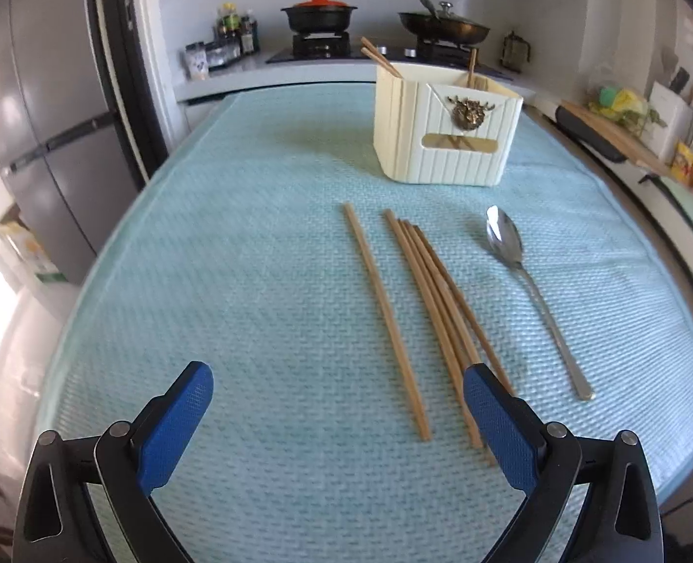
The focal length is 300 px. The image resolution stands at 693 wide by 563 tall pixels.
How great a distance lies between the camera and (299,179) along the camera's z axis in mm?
339

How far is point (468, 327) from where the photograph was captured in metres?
0.212

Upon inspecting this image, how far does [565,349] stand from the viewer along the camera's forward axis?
19.7 cm

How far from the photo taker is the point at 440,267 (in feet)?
0.812

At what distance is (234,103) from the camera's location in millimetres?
571

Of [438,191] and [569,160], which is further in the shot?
[569,160]

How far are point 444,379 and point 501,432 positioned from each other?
112 millimetres

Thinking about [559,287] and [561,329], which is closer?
[561,329]

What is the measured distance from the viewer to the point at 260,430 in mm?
163

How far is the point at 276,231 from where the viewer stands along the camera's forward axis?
0.280m

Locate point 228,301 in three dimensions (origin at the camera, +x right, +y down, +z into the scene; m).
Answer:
(-0.094, 0.016, 0.227)

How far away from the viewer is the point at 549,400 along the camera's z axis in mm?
170

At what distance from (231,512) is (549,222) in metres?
0.410

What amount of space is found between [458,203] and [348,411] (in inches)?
9.67

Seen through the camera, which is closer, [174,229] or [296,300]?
[296,300]

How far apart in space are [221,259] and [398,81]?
244 millimetres

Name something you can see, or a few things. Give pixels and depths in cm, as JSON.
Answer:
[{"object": "tabletop", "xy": [241, 249], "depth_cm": 26.4}, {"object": "spoon", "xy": [529, 288], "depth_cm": 23.7}, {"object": "holder", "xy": [444, 127], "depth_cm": 27.8}]

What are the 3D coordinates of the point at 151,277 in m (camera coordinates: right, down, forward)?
(-0.183, -0.004, 0.241)
